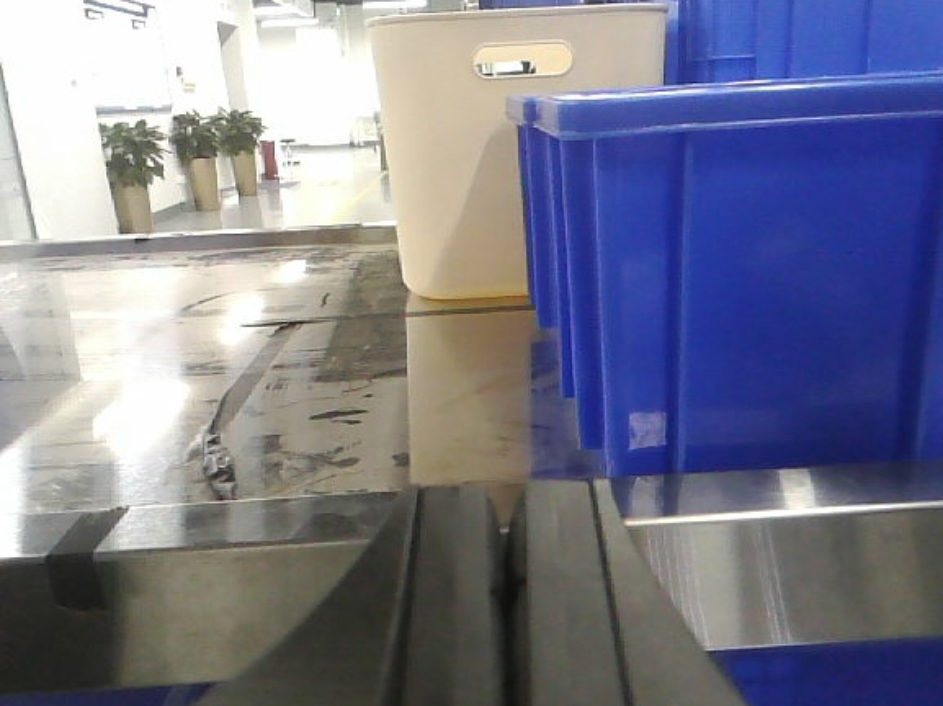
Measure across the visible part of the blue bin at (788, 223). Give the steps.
Actual size: about 15.7 cm
Edges: (781, 84), (802, 464)
Size in pixels = sqrt((802 - 781)^2 + (464 - 84)^2) = 381 px
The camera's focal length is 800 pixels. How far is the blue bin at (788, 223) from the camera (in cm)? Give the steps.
Distance from the camera = focal length * actual size / size in pixels = 800 * 15.7 / 381 = 33.0 cm
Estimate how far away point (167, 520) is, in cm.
31.3
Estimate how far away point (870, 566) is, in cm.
30.6
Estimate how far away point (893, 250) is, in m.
0.317
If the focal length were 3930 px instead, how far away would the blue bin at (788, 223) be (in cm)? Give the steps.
Distance from the camera = focal length * actual size / size in pixels = 3930 * 15.7 / 381 = 161.9 cm
